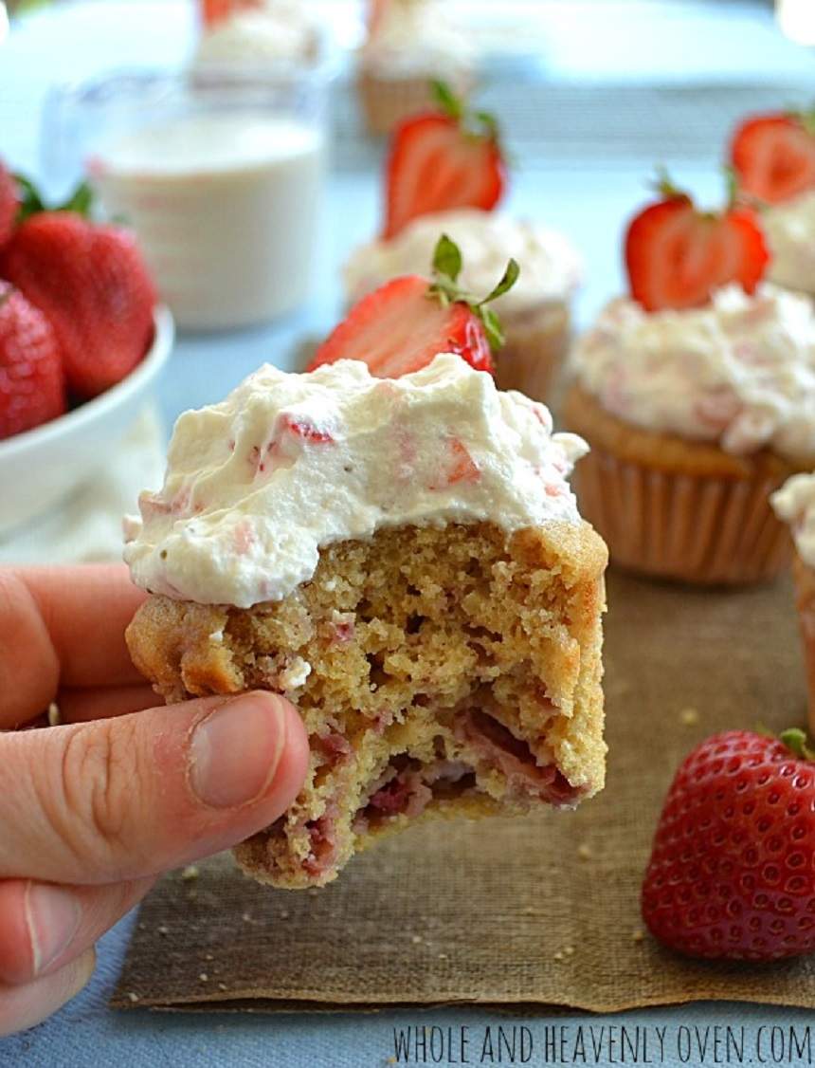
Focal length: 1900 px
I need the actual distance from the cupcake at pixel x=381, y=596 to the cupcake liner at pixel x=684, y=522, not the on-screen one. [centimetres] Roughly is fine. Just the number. 16
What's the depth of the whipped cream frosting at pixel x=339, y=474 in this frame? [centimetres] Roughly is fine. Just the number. 30
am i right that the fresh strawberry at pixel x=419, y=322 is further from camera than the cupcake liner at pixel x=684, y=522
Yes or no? no
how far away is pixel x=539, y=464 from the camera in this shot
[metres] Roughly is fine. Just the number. 0.31
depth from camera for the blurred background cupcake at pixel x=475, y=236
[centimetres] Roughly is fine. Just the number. 51
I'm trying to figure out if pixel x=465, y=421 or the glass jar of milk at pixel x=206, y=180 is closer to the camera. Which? pixel x=465, y=421
